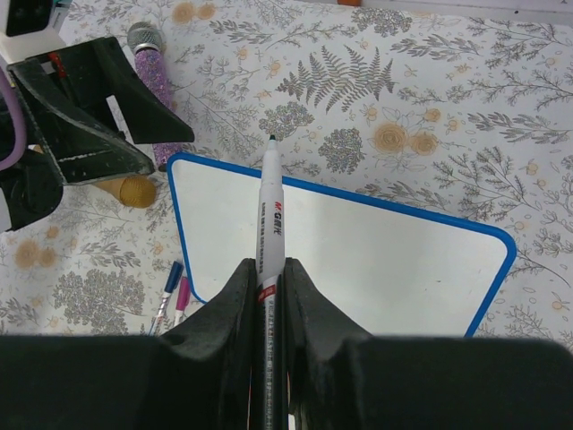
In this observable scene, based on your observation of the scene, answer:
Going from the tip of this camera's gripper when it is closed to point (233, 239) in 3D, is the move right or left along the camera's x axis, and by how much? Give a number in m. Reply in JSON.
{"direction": "left", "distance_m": 0.047}

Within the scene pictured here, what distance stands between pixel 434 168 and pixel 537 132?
0.391 ft

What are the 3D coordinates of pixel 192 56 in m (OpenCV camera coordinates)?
(-0.145, -0.241, 0.587)

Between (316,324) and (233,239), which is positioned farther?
(233,239)

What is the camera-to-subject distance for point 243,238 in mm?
379

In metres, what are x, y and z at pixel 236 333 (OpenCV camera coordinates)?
(-0.011, 0.025, 0.082)

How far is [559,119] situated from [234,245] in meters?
0.394

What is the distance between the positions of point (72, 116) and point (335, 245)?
0.233m

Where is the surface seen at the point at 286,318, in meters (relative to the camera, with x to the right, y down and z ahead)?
(0.000, 0.029, 0.109)

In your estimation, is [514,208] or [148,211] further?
[148,211]

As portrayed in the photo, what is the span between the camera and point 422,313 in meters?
0.346

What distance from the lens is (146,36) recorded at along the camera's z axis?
22.20 inches

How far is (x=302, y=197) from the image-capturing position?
32.0cm

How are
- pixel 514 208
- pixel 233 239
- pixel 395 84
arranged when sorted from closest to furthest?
pixel 233 239 → pixel 514 208 → pixel 395 84

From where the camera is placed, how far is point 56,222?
0.580 meters

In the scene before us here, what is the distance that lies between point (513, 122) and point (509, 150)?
3.5 cm

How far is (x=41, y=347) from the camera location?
33 millimetres

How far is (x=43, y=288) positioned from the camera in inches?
22.11

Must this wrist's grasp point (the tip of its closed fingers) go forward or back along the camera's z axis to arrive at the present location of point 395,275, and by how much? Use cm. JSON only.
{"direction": "forward", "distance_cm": 18.2}

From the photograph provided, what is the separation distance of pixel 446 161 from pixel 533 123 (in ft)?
0.343

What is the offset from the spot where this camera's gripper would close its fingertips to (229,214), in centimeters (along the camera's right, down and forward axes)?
(-4.8, -2.0, 21.8)

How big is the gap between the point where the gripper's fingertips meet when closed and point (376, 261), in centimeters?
19.9

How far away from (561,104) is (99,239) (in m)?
0.620

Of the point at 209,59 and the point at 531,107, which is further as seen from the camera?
the point at 209,59

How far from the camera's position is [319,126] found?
515 millimetres

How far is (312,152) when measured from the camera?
20.04 inches

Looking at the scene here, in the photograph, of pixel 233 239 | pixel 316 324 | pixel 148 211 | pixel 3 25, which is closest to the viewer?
pixel 316 324
